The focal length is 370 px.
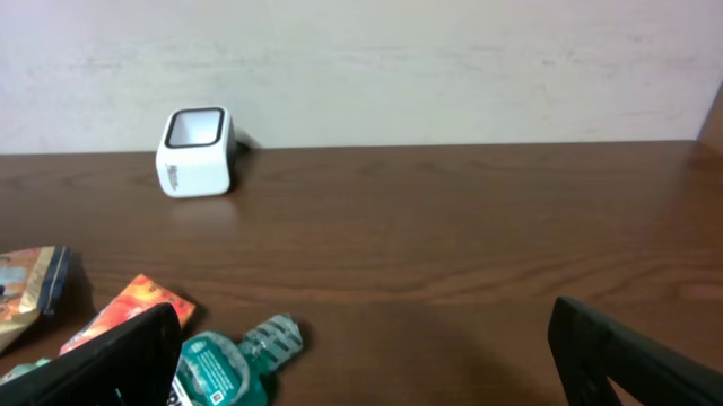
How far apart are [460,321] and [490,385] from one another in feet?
0.180

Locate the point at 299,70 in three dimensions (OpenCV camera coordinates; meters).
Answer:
(-0.086, -0.193, 0.539)

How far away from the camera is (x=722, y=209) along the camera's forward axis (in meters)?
0.421

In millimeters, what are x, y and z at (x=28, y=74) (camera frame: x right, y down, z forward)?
(-504, -194, 556)

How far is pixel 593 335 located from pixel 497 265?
0.287m

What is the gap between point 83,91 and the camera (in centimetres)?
56.6

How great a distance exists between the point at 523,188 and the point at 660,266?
167 millimetres

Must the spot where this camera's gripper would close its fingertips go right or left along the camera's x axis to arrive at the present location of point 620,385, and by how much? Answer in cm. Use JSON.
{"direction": "right", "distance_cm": 5.1}

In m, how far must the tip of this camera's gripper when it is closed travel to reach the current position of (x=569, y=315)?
0.052

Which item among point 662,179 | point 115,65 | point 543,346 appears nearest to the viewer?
point 543,346

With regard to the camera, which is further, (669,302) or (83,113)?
(83,113)

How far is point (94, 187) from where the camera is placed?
0.511 m

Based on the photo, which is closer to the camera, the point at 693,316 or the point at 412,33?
the point at 693,316

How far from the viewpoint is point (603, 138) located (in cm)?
57.6

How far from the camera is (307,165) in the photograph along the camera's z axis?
55.0 centimetres

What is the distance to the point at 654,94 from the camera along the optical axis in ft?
1.772

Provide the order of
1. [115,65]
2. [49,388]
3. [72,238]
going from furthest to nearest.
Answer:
[115,65], [72,238], [49,388]

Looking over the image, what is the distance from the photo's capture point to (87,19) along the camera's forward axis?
0.515 meters

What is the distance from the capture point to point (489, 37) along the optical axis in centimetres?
50.9

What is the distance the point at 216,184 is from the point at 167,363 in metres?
0.407

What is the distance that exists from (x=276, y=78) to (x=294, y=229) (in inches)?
10.21

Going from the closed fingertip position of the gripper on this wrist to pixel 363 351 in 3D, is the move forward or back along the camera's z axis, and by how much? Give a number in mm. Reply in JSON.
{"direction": "forward", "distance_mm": 180}

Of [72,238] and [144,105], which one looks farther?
[144,105]

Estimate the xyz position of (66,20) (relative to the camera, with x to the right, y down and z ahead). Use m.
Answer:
(-0.416, -0.257, 0.517)

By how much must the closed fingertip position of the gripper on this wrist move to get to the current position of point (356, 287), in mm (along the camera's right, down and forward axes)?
(-1, 43, 237)

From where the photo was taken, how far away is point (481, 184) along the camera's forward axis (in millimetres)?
484

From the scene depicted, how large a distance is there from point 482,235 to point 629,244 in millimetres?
146
